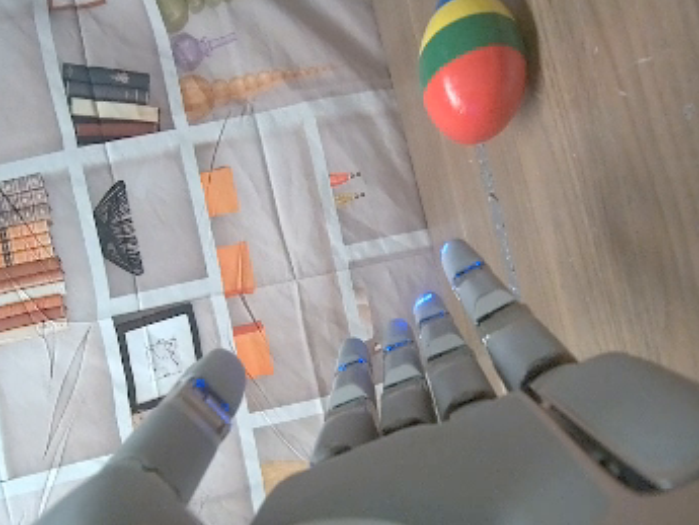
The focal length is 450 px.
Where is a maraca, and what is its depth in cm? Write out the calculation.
Position in the image: (471, 63)
Edge pixels: (420, 45), (523, 45)
Size in the image = 523 - 420 = 103 px
True size: about 5.1 cm
Distance from the camera = focal length * true size / size in the image = 450 * 5.1 / 103 = 22.3 cm
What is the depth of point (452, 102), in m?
0.23
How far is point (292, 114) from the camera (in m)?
0.58
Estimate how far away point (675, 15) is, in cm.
14.5
